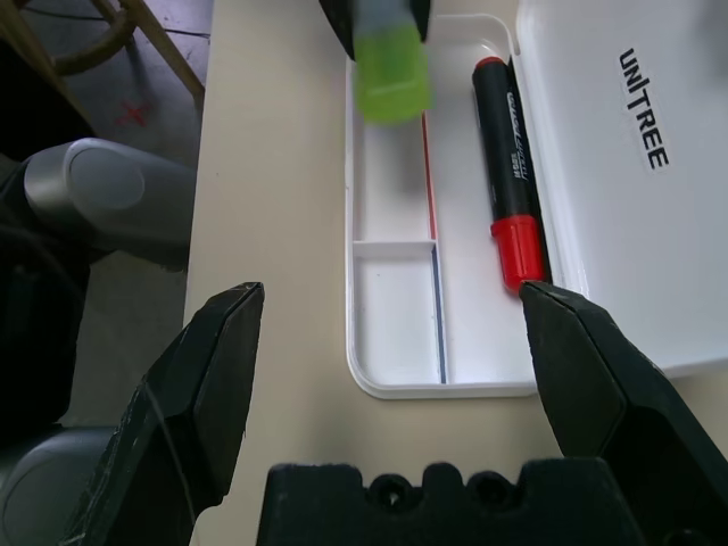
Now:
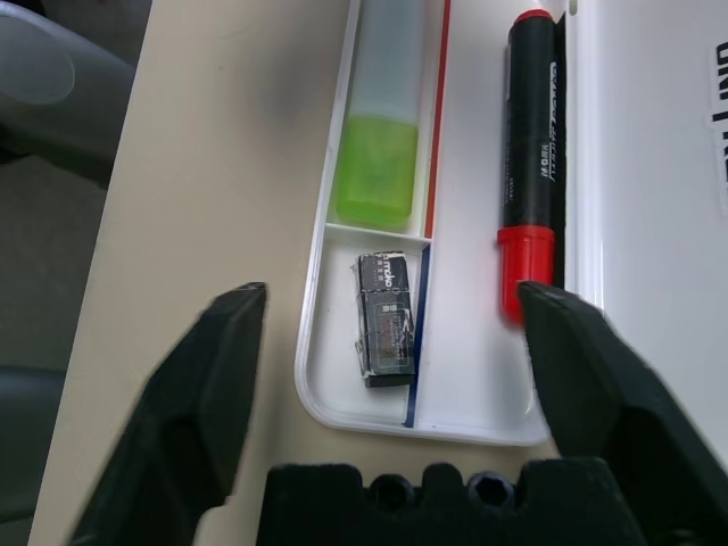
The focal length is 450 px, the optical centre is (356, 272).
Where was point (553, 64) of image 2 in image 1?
[509, 94]
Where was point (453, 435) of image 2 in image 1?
[481, 387]
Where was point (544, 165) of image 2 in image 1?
[516, 169]
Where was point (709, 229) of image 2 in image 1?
[642, 185]
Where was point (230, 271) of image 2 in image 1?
[287, 290]
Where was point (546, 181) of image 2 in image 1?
[520, 181]
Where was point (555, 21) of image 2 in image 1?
[505, 62]
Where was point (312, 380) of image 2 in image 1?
[362, 362]
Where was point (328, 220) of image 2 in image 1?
[354, 238]
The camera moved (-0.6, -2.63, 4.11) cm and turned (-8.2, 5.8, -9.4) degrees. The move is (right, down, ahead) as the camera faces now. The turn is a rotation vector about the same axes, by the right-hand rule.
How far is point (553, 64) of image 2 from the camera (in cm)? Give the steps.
In image 1: (509, 94)
Lens distortion: small
Without the rotation = (509, 94) rotated by (8.2, -5.8, 9.4) degrees = (501, 48)
Disparity in x = 501 - 553 = -52 px
Pixels from centre = 501 - 356 = 145 px
Depth = (focal length · move right - pixels from centre · move ahead) / disparity = (450 · (-0.6) - 145 · 4.11) / (-52) = (-270 - 595.95) / (-52) = -865.95 / (-52) = 16.7 cm
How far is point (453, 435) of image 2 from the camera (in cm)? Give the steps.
In image 1: (481, 387)
Lens distortion: small
Without the rotation = (481, 387) rotated by (8.2, -5.8, 9.4) degrees = (416, 333)
Disparity in y = 333 - 435 = -102 px
Pixels from centre = 333 - 272 = 61 px
Depth = (focal length · move down - pixels from centre · move ahead) / disparity = (450 · (-2.63) - 61 · 4.11) / (-102) = (-1183.5 - 250.71) / (-102) = -1434.21 / (-102) = 14.1 cm
